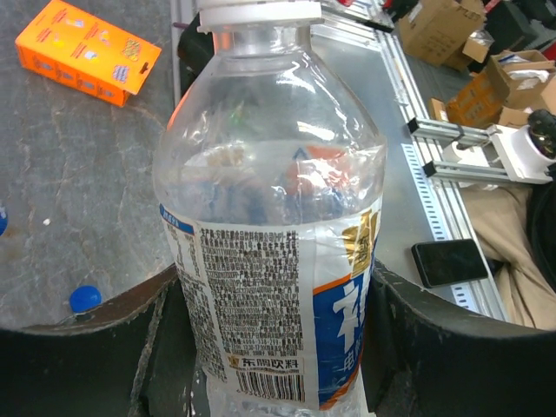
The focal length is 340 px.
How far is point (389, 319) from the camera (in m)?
0.097
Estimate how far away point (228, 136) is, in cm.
7.8
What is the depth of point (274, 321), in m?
0.088
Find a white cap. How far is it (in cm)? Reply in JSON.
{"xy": [217, 12], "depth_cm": 7.8}
